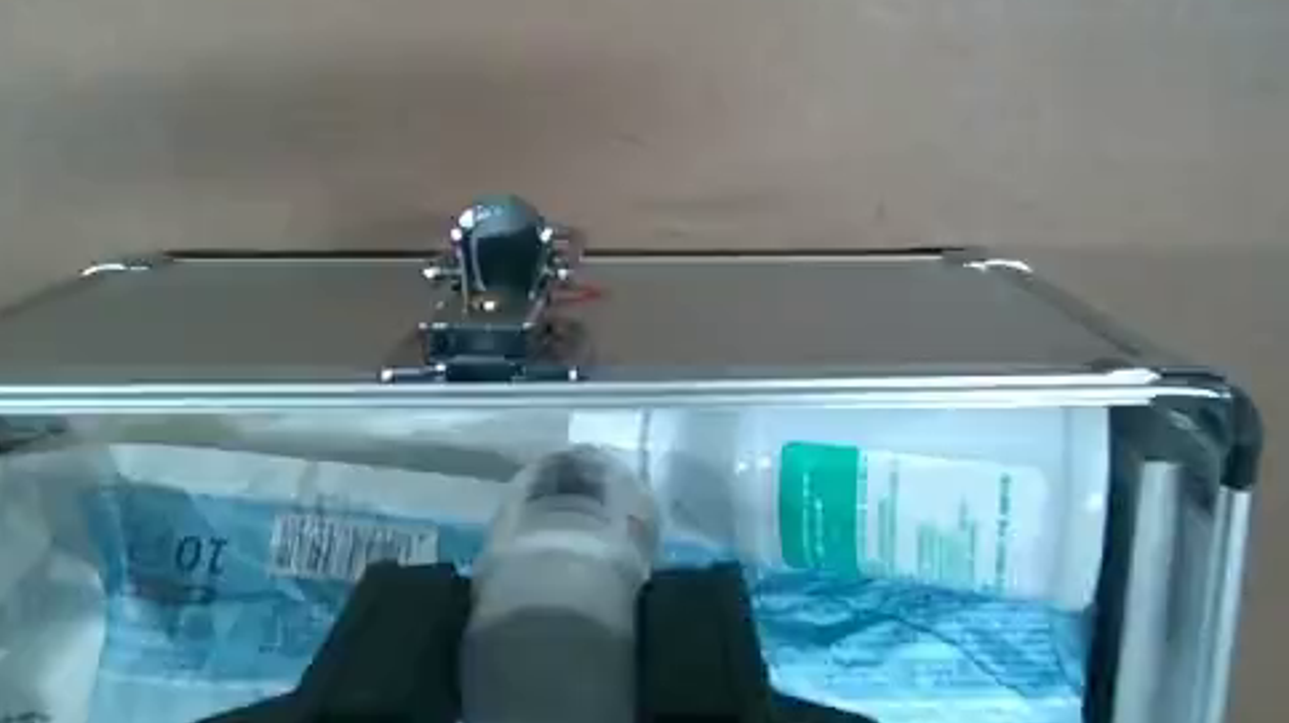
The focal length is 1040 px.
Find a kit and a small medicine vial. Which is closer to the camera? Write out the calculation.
Kit: pixel (529, 353), depth ~ 17.5 cm
Small medicine vial: pixel (551, 596), depth ~ 12.8 cm
Depths: 12.8 < 17.5
Closer to the camera: small medicine vial
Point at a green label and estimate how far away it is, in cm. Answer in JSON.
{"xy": [903, 500], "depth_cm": 18.3}
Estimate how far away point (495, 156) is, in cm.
27.8
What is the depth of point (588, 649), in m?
0.126
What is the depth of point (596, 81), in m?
0.272
